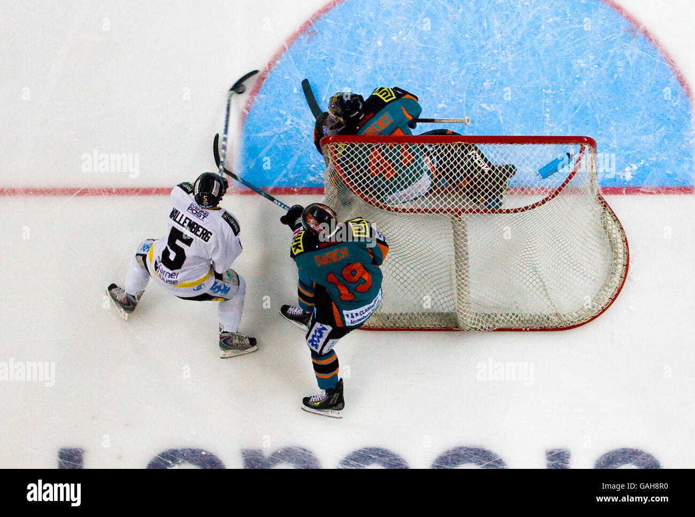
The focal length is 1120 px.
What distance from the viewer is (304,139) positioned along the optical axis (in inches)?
286

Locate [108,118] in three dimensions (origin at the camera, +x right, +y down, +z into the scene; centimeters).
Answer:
(-158, -92, 745)

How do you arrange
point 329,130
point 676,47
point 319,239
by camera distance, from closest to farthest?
1. point 319,239
2. point 329,130
3. point 676,47

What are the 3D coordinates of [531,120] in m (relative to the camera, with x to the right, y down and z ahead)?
(1.19, -0.90, 7.28)

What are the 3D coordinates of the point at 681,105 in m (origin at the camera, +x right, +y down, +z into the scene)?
(2.19, -1.00, 7.36)

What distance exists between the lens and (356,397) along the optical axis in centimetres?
680

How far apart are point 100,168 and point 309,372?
1.94m

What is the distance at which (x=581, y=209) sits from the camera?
668cm

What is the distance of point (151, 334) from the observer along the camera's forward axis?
698 centimetres

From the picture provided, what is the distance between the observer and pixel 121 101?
7.50 m

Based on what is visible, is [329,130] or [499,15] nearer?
[329,130]

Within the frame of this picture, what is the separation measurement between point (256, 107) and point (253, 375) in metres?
1.80

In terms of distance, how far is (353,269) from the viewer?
5.41 metres

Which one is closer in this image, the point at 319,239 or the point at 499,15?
the point at 319,239

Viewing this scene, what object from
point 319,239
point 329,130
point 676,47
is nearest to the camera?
point 319,239

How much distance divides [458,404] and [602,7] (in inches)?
114

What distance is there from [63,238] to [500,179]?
2.82m

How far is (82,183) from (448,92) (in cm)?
246

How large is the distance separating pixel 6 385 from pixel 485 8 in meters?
3.96

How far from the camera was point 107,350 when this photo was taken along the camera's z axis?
22.9 feet

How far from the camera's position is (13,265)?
718 centimetres

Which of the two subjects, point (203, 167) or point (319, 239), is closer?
point (319, 239)

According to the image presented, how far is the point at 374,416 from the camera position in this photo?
6758mm
